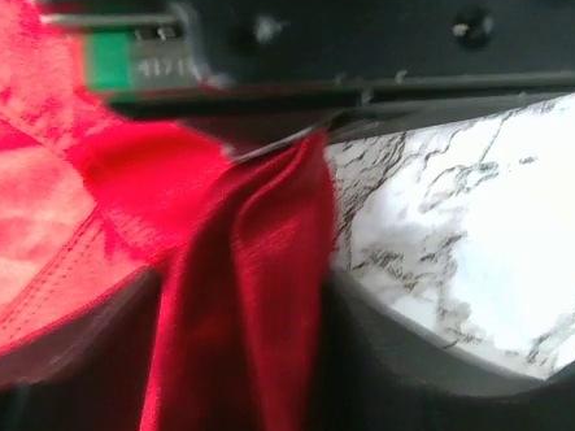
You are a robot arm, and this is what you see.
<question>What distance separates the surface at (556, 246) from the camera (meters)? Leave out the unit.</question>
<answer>0.139</answer>
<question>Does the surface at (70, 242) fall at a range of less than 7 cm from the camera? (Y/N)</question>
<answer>N.</answer>
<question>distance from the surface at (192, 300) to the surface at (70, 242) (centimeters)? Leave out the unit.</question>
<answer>6.9</answer>
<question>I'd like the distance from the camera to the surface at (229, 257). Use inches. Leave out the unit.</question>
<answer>4.9</answer>
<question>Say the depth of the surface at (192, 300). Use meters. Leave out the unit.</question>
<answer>0.128</answer>
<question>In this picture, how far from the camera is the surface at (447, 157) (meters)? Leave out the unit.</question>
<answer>0.142</answer>
